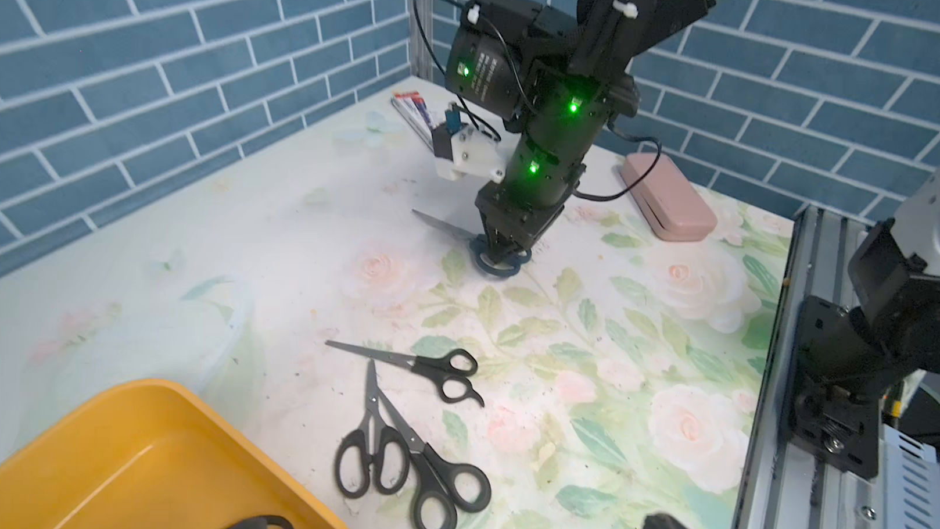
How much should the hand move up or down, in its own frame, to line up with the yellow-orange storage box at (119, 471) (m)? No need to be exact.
Down: 0.15 metres.
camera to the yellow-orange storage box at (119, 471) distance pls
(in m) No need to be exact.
0.29 metres.
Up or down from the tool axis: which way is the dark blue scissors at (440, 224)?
Down.
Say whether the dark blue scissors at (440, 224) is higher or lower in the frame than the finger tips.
Higher.
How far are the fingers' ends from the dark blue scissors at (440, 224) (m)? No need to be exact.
0.42 metres.
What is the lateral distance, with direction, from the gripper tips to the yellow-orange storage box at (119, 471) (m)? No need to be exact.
Left: 0.25 metres.
